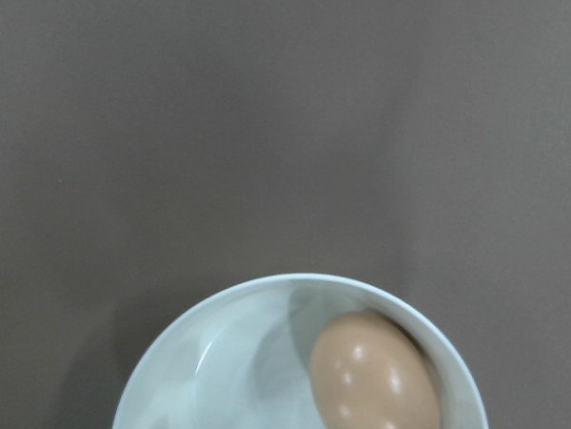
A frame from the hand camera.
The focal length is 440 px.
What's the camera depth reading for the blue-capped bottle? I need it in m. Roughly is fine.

no blue-capped bottle in view

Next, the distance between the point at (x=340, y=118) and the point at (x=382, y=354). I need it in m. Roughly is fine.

0.09 meters

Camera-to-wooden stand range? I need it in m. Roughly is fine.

no wooden stand in view

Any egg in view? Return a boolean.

true

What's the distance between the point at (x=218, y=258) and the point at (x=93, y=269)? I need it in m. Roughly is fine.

0.05 meters

